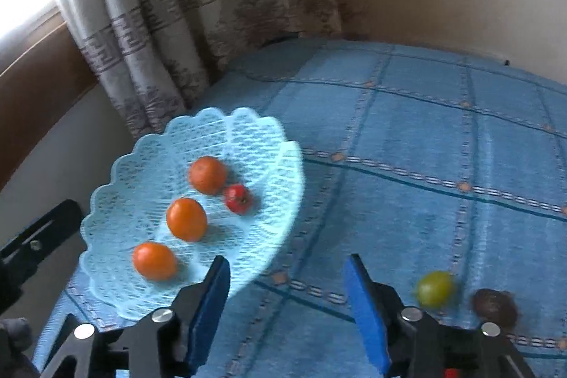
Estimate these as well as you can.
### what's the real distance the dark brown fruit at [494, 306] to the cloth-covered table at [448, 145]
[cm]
I get 17.4cm.

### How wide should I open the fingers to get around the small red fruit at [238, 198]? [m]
I'd say 0.028m.

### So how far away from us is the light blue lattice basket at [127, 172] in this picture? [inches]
10.6in or so.

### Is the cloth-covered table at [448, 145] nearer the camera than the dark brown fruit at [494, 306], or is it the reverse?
The dark brown fruit.

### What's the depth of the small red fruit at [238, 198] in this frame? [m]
I'd estimate 0.240m.

